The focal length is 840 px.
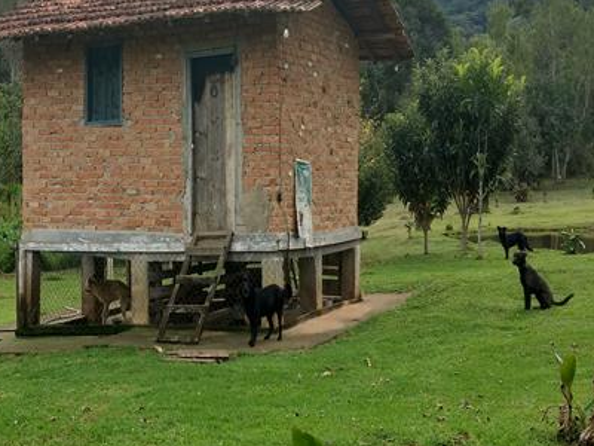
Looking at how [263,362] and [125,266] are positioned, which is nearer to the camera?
[263,362]

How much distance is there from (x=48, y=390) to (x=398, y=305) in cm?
745

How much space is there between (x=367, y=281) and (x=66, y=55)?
9.59m

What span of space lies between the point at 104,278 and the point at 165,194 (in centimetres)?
307

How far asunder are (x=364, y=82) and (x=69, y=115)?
4232 centimetres

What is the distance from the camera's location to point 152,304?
580 inches

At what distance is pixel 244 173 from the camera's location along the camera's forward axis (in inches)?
509

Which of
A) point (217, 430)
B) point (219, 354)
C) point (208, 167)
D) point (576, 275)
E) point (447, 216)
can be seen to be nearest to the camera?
point (217, 430)

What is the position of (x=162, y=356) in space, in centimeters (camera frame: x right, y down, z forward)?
(-184, 181, 1141)

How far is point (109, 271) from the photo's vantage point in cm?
1890

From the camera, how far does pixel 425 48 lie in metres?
66.9

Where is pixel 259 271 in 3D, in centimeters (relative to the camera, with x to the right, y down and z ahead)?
(-64, 80, 1394)

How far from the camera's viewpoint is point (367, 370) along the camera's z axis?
10.3 meters

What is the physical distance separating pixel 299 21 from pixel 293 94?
125cm

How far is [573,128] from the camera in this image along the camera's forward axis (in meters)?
50.5

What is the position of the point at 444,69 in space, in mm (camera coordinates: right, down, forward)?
(4236, -4453, 24972)

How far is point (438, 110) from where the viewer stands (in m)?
24.2

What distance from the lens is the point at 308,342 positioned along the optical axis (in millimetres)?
12224

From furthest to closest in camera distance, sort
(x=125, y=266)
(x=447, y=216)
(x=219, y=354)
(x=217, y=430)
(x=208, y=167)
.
(x=447, y=216), (x=125, y=266), (x=208, y=167), (x=219, y=354), (x=217, y=430)

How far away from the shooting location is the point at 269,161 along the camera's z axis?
12804 millimetres

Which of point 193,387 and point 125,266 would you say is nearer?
point 193,387

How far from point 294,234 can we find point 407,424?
573cm
